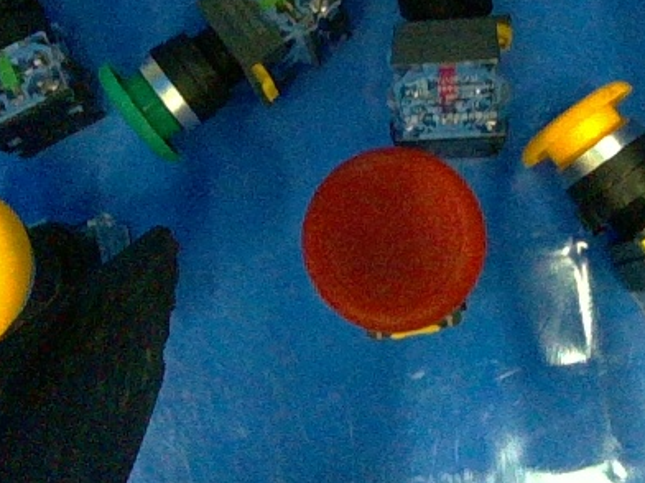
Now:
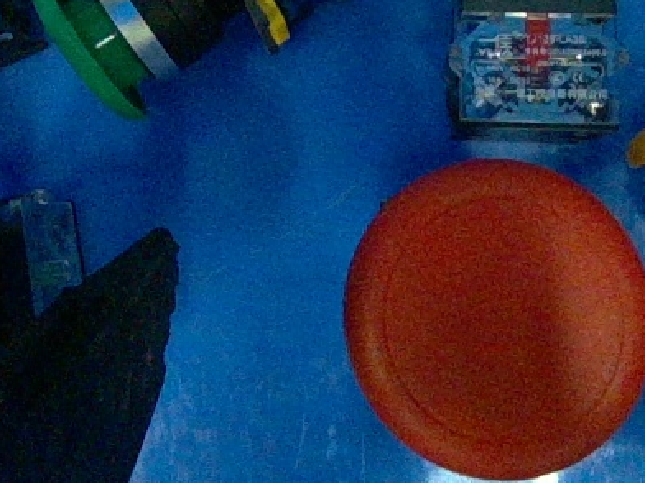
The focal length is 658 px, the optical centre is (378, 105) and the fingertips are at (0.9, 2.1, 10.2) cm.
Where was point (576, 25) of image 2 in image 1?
[473, 68]
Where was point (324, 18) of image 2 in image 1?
[305, 80]
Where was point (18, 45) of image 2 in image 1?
[87, 114]
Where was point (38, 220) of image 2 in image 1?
[107, 237]
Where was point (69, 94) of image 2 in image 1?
[125, 146]
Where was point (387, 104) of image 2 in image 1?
[351, 138]
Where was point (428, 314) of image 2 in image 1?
[345, 233]
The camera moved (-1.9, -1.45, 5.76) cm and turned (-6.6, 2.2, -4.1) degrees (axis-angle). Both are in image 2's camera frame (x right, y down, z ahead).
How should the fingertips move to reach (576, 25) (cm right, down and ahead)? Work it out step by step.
Match in image 1: (473, 68)
Lens distortion: small
Corrected for the turn = (473, 68) rotated by (6.6, -2.2, 4.1) degrees = (454, -2)
Parallax in x = 454 - 576 = -122 px
Pixels from centre = 454 - 378 = 76 px
Depth = (focal length · move right - pixels from centre · move ahead) / parallax = (658 · (-1.9) - 76 · 5.76) / (-122) = (-1250.2 - 437.76) / (-122) = -1687.96 / (-122) = 13.8 cm
Right of the camera = (x - centre x) · depth / focal length = (576 - 378) · 13.8 / 658 = 4.2 cm
Down from the camera = (y - centre y) · depth / focal length = (25 - 105) · 13.8 / 658 = -1.7 cm
From the fingertips = (right, down, depth) - fingertips = (4.2, -1.7, 13.8) - (0.9, 2.1, 10.2) = (3.3, -3.8, 3.6) cm
Between the fingers? no
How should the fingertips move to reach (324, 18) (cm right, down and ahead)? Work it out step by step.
Match in image 1: (305, 80)
Lens distortion: small
Corrected for the turn = (305, 80) rotated by (6.6, -2.2, 4.1) degrees = (283, -3)
Parallax in x = 283 - 324 = -41 px
Pixels from centre = 283 - 378 = -95 px
Depth = (focal length · move right - pixels from centre · move ahead) / parallax = (658 · (-1.9) - (-95) · 5.76) / (-41) = (-1250.2 - (-547.2)) / (-41) = -703 / (-41) = 17.1 cm
Right of the camera = (x - centre x) · depth / focal length = (324 - 378) · 17.1 / 658 = -1.4 cm
Down from the camera = (y - centre y) · depth / focal length = (18 - 105) · 17.1 / 658 = -2.3 cm
From the fingertips = (right, down, depth) - fingertips = (-1.4, -2.3, 17.1) - (0.9, 2.1, 10.2) = (-2.3, -4.4, 6.9) cm
Between the fingers? no
